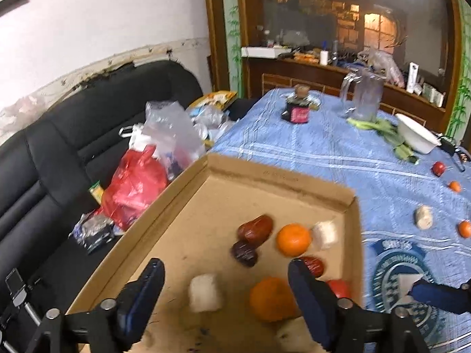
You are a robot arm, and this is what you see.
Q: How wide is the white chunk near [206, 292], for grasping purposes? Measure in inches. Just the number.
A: 1.0
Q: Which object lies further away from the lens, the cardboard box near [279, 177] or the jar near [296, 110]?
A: jar
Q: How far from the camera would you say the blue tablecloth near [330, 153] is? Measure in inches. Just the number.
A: 12.7
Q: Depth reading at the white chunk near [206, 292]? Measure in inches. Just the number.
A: 5.7
